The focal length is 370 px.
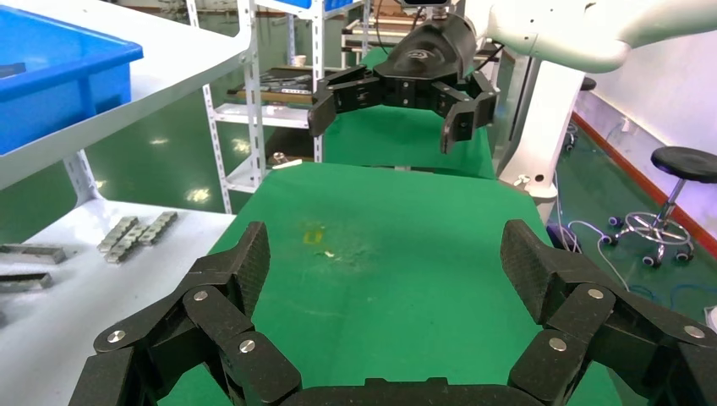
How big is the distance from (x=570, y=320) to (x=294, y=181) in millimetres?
727

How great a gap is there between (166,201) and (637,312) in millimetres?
2454

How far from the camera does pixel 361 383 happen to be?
43.1 cm

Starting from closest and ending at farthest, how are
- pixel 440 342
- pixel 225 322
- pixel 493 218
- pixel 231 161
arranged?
pixel 225 322 < pixel 440 342 < pixel 493 218 < pixel 231 161

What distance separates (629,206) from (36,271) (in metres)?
3.048

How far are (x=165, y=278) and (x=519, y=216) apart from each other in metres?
0.691

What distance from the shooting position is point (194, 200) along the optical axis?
87.93 inches

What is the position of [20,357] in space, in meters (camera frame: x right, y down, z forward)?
(-0.508, 0.225, 0.549)

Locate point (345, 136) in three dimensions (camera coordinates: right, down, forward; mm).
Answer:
(-50, -257, 1334)

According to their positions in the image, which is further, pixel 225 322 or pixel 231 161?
pixel 231 161

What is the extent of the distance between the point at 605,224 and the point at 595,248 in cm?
30.3

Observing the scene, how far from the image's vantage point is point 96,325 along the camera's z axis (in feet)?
1.950

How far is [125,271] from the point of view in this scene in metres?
0.692

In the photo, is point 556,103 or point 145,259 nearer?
point 145,259

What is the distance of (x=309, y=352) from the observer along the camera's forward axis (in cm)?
45.8

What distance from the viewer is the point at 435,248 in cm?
63.8

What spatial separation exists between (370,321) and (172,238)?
50.1 cm

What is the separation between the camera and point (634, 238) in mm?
2196

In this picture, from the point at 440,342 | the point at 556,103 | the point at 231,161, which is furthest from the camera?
the point at 231,161

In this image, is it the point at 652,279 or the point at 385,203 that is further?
the point at 652,279

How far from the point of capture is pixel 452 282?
575mm

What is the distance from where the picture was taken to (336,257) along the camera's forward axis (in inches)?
23.78

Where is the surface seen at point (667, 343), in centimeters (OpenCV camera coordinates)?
(7.7, 3.4, 9.1)
